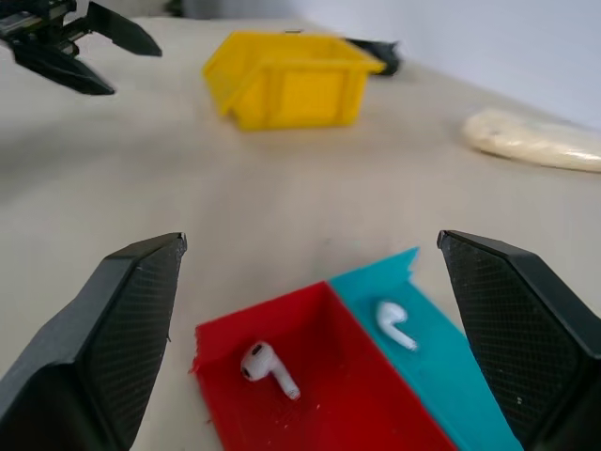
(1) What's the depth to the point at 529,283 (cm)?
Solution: ~6.7 cm
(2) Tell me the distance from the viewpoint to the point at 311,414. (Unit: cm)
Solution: ~17.9 cm
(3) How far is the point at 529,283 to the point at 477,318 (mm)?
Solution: ~20 mm
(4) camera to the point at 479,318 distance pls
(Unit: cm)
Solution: ~8.3 cm
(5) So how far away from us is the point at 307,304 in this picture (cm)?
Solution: ~20.2 cm
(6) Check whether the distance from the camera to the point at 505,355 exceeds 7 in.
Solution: No
